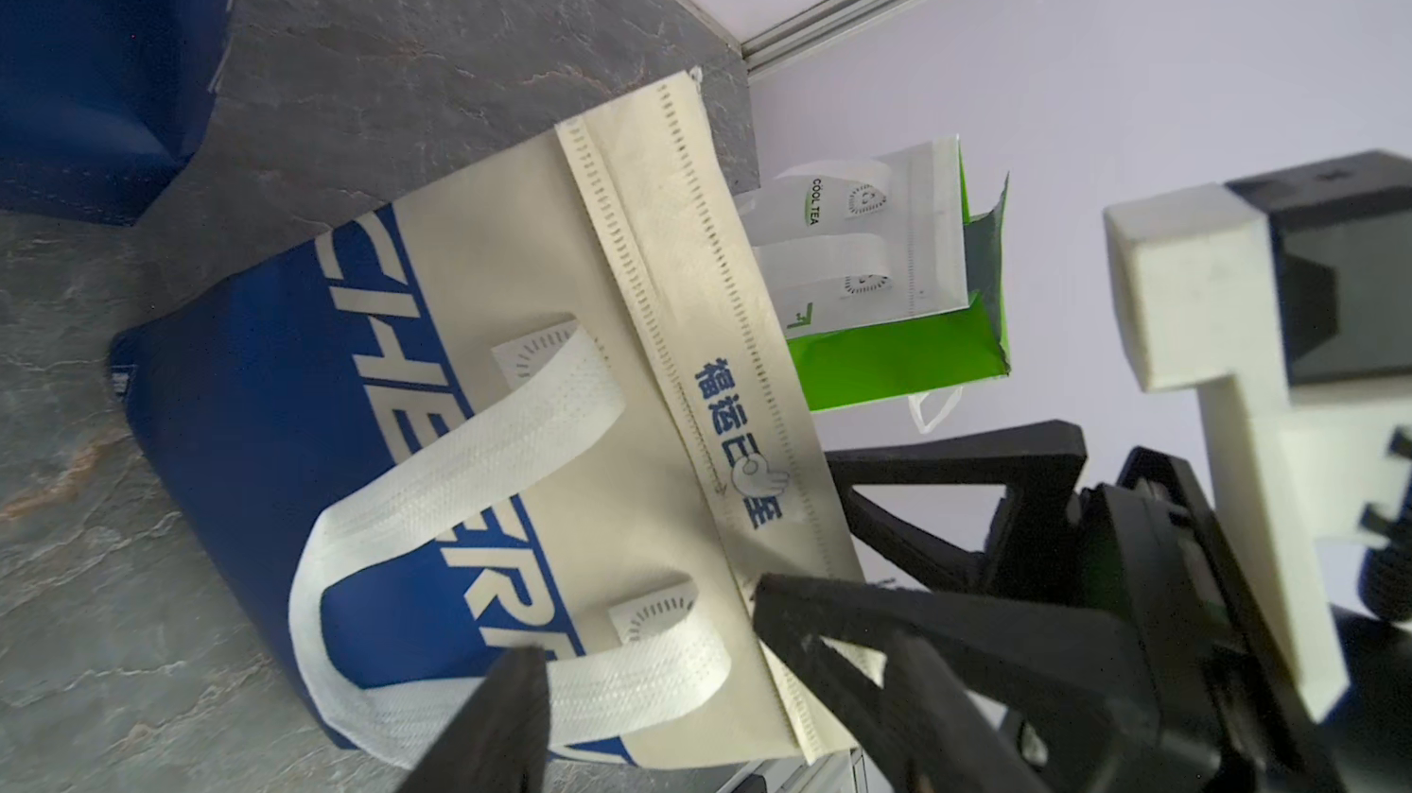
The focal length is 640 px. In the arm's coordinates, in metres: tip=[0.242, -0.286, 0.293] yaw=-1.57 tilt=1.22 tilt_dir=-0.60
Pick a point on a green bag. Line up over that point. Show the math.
Green bag: at (907, 357)
Where the gripper would land: (79, 647)
Error right in the picture ~ 0.268 m
Error up in the picture ~ 0.138 m
Picture right, in the arm's axes = (cos(yaw), sin(yaw)) = (cos(-1.57), sin(-1.57)) = (0.001, -1.000)
Picture up, in the arm's axes = (-sin(yaw), cos(yaw)) = (1.000, 0.001)
Move = error right * picture right + error up * picture up = 0.268 * (0.001, -1.000) + 0.138 * (1.000, 0.001) = (0.138, -0.268) m
Target = tip + move = (0.242, -0.286) + (0.138, -0.268) = (0.380, -0.554) m
Length of the move = sqrt(0.138**2 + (-0.268)**2) = 0.301 m
Lined up before the move (within 0.02 m)? 0.301 >= 0.02, so no
